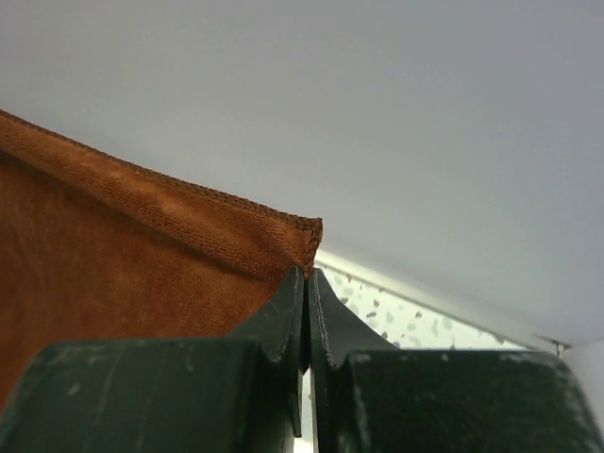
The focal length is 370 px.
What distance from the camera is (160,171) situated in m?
0.565

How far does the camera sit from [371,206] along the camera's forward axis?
1.563 feet

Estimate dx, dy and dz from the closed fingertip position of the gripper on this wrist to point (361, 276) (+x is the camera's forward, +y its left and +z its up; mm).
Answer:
(418, -81, -49)

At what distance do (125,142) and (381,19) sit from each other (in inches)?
15.94

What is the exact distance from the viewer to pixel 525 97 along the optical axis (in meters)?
0.305

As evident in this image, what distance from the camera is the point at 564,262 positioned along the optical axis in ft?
1.475

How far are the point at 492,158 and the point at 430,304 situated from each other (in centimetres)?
27.6

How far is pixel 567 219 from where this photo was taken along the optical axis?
394 millimetres

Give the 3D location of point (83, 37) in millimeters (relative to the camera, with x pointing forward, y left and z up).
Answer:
(399, 246, 212)

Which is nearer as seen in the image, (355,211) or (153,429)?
(153,429)

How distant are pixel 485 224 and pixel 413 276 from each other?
16.5 centimetres

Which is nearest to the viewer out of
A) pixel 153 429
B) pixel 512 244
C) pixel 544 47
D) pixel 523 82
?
pixel 153 429

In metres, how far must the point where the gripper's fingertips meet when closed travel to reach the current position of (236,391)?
0.117

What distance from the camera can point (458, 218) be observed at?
0.445 m

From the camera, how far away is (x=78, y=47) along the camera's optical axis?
412mm

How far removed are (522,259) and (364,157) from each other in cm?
24.7

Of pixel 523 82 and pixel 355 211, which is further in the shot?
pixel 355 211

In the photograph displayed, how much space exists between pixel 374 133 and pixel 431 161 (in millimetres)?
68

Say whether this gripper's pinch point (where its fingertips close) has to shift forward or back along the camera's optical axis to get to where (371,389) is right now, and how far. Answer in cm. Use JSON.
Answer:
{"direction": "back", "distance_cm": 11.8}

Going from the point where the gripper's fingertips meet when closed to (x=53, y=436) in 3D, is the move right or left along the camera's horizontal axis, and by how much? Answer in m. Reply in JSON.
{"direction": "left", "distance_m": 0.019}

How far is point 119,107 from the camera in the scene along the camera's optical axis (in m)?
0.474

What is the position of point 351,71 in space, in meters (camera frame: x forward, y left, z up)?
(0.335, -0.038, 0.146)

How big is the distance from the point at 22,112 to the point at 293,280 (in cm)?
63.8

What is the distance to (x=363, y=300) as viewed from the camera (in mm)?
547

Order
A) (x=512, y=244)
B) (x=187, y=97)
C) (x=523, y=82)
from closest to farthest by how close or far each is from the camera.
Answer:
(x=523, y=82), (x=187, y=97), (x=512, y=244)

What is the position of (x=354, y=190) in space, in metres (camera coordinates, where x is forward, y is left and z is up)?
(0.463, -0.056, 0.052)

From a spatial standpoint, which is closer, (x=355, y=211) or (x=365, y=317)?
(x=355, y=211)
